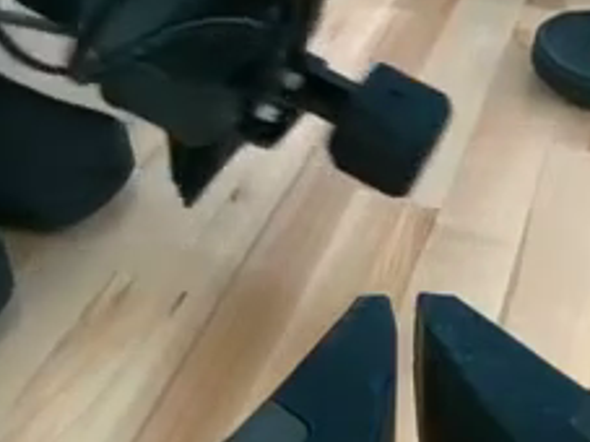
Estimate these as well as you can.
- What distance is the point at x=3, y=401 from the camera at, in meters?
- approx. 0.353 meters
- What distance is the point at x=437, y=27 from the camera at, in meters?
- approx. 0.576 meters
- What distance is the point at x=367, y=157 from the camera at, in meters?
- approx. 0.327 meters
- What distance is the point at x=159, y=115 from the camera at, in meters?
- approx. 0.305 meters
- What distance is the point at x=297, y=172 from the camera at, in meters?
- approx. 0.461 meters
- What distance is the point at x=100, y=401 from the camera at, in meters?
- approx. 0.353 meters
